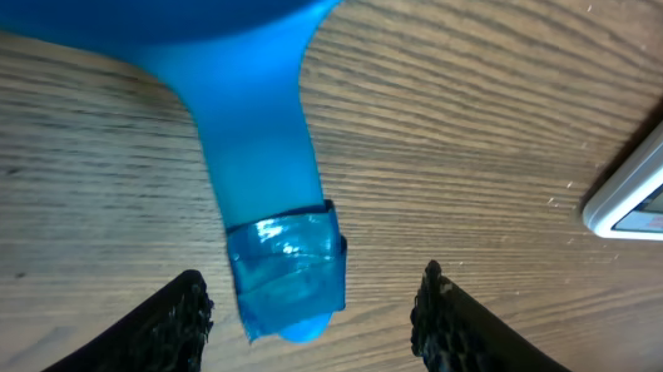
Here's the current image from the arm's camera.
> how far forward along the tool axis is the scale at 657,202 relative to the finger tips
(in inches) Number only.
3.3
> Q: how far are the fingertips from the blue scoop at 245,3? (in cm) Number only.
6.6
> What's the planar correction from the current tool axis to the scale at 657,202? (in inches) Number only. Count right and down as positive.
[6.1, 1.2]
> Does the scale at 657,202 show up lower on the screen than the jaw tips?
no
